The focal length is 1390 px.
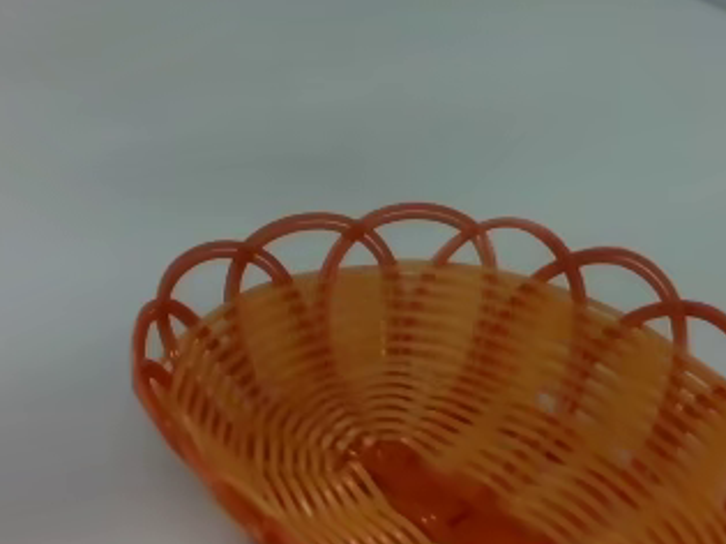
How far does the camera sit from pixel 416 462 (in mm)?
346

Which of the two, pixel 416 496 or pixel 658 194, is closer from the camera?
pixel 416 496

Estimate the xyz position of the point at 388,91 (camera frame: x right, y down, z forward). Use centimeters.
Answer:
(1.1, -7.6, 58.3)

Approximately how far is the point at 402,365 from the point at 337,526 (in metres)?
0.059

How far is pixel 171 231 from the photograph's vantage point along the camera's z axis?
0.467m

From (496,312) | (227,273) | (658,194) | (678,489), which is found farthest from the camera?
(658,194)

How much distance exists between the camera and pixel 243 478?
321mm

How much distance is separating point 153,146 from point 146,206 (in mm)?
52

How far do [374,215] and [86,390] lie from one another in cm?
9.8

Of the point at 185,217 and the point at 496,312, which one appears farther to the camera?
the point at 185,217

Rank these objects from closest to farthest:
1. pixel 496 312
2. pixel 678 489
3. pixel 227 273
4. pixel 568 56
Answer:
pixel 678 489
pixel 496 312
pixel 227 273
pixel 568 56

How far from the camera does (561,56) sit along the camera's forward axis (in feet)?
2.042

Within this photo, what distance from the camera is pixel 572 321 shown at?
0.362m

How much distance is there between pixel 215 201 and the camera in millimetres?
489

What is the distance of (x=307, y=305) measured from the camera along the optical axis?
37.3cm

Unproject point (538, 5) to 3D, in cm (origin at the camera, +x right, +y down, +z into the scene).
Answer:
(8.7, -13.3, 69.0)

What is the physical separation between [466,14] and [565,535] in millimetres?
403

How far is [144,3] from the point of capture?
27.21 inches

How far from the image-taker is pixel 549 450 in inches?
13.52

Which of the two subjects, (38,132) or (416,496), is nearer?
(416,496)

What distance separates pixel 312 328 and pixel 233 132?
7.47 inches

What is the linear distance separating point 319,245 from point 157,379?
0.128m

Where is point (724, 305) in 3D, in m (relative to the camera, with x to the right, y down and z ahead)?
(0.109, 0.010, 0.420)
